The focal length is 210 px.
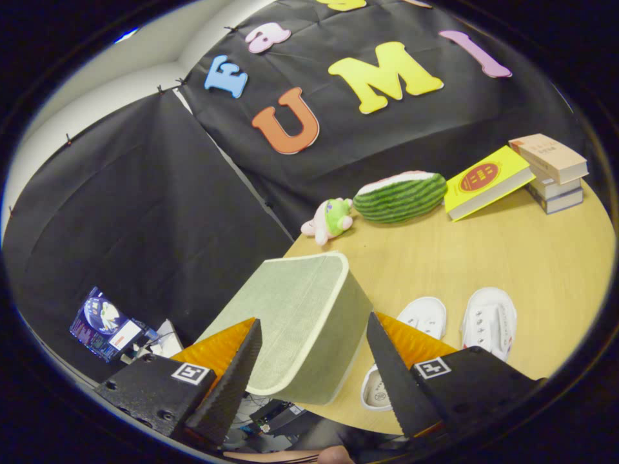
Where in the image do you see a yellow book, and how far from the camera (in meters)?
[485,180], 0.363 meters

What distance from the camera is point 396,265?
43.9 centimetres

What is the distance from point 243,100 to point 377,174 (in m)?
0.77

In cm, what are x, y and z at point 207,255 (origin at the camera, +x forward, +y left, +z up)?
(103.7, 54.4, -14.0)

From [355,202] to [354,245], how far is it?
17.2 cm

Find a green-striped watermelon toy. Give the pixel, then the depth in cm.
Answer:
[402, 196], 53.1 cm

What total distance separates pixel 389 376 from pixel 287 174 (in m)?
1.06

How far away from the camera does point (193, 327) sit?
3.115 ft

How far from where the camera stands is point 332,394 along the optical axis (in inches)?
9.46

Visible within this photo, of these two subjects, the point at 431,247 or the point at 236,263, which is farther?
the point at 236,263

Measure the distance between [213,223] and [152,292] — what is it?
57.0 centimetres

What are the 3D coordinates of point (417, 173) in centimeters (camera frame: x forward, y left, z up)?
(51.9, -30.2, 19.3)

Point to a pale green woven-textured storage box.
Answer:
[302, 316]

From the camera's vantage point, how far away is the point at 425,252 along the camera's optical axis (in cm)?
41.1

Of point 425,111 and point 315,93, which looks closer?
point 425,111

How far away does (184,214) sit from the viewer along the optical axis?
0.97 meters

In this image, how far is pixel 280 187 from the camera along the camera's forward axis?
45.08 inches

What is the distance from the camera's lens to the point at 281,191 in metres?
1.15

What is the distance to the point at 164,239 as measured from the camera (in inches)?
36.04

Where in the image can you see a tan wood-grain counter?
[508,251]

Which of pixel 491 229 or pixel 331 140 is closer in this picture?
pixel 491 229
